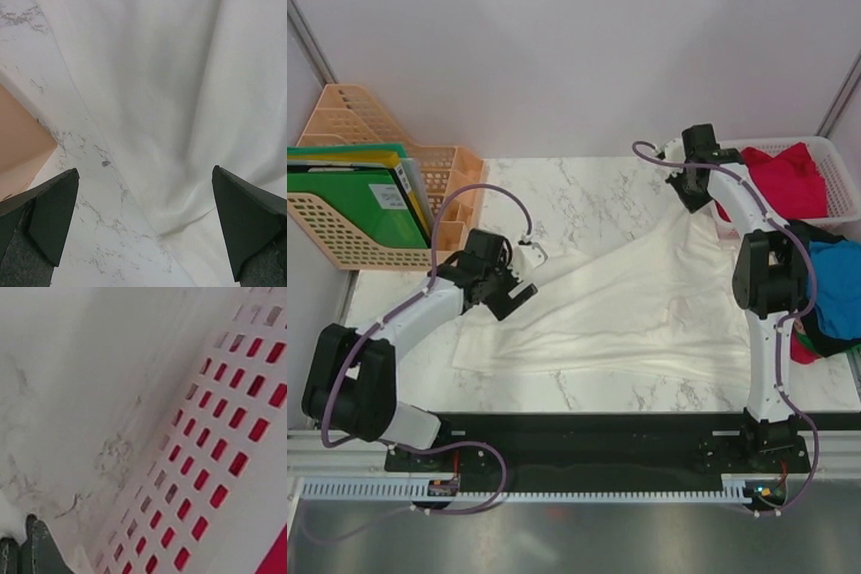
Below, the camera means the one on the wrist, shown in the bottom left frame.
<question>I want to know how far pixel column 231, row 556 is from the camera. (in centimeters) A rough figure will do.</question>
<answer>About 13 cm from the camera.</answer>
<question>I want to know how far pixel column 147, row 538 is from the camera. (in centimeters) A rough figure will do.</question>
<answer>About 19 cm from the camera.</answer>
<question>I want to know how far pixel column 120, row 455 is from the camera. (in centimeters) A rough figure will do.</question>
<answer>About 23 cm from the camera.</answer>
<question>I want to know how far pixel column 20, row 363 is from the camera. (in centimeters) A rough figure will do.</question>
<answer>About 20 cm from the camera.</answer>
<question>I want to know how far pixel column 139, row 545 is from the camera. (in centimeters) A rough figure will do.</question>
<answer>About 19 cm from the camera.</answer>
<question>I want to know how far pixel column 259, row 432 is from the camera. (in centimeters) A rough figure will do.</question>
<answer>About 15 cm from the camera.</answer>
